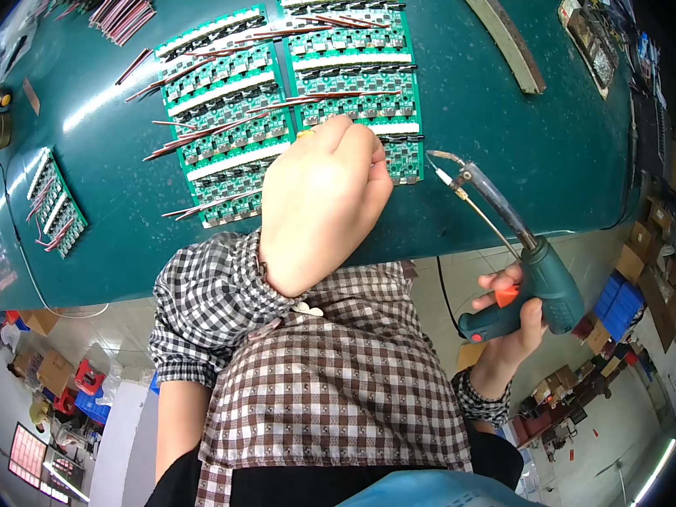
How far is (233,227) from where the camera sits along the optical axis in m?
0.232

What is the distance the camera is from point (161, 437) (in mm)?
152

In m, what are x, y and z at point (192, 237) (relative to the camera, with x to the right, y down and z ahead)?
(-0.145, -0.017, 0.231)

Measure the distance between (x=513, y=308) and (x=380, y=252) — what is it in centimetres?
15.0

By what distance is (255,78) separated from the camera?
16.1 centimetres

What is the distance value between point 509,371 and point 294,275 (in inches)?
10.03

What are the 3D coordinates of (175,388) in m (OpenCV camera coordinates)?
(-0.159, 0.134, 0.192)

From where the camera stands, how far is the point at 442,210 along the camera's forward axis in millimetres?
248

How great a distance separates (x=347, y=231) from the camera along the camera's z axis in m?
0.166

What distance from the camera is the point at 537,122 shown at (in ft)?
0.650

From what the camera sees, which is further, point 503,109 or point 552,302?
point 503,109

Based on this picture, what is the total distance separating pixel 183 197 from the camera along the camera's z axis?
0.690 ft

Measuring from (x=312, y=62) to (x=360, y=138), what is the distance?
0.267 ft

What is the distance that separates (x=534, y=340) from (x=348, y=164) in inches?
8.53

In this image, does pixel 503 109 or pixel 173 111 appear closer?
pixel 173 111

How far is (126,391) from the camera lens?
1.212 m

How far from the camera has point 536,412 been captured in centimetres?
222.0

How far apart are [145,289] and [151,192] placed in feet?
0.481

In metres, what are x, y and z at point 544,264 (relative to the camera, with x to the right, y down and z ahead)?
(0.159, 0.008, 0.151)

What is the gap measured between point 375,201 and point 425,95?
0.114m
